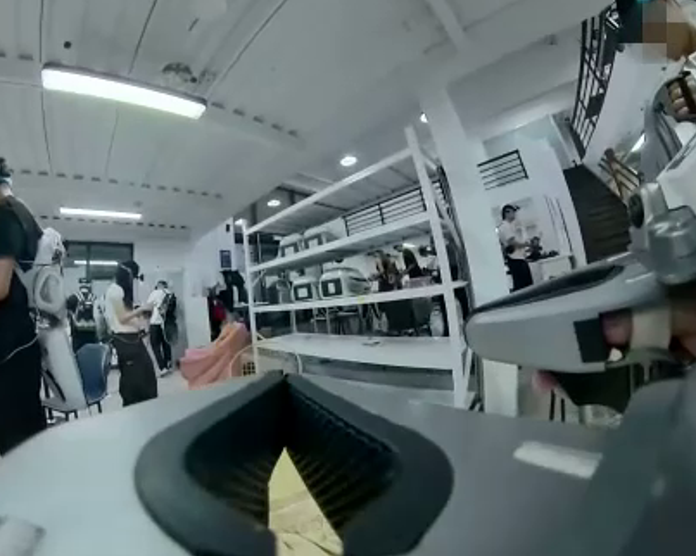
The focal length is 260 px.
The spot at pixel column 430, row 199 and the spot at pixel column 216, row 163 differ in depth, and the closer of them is the spot at pixel column 430, row 199.
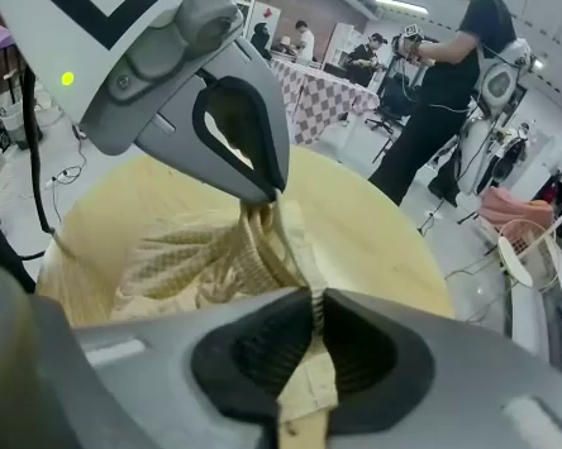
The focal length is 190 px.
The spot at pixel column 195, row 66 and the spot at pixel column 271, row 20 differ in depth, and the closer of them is the spot at pixel column 195, row 66.
